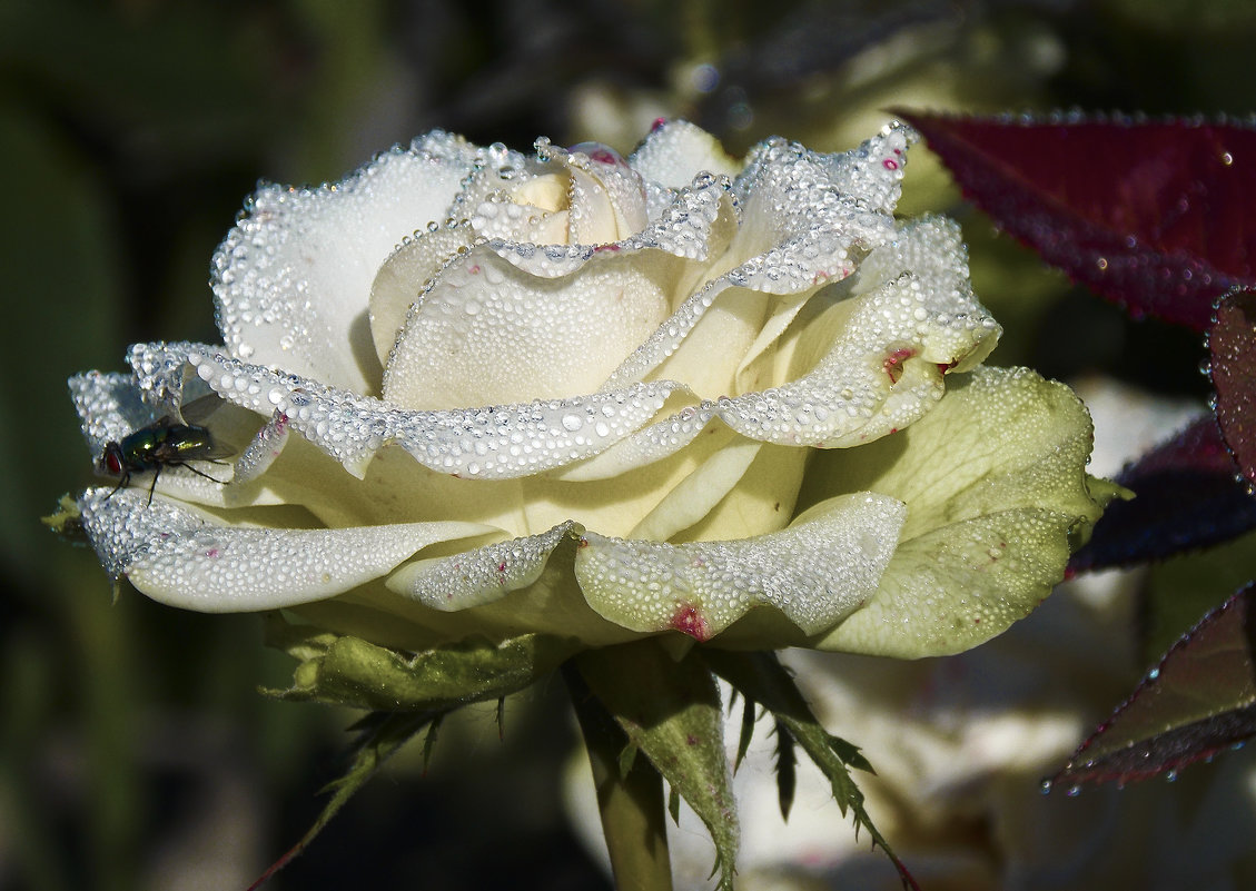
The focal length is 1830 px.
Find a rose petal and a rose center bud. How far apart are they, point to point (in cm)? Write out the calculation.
Rose petal: at (414, 429), depth ~ 13.3 cm
Rose center bud: at (523, 287), depth ~ 14.1 cm
Offset across the image ~ 1.3 cm
Depth offset = 14.1 - 13.3 = 0.8 cm
Distance = sqrt(offset across the image**2 + depth offset**2) = sqrt(1.3**2 + 0.8**2) = 1.5 cm
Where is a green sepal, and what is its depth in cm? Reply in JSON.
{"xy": [409, 671], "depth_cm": 13.9}
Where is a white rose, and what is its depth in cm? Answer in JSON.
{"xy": [597, 408], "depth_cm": 13.5}
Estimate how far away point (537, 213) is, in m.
0.15
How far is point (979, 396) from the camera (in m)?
0.15
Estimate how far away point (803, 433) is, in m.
0.14
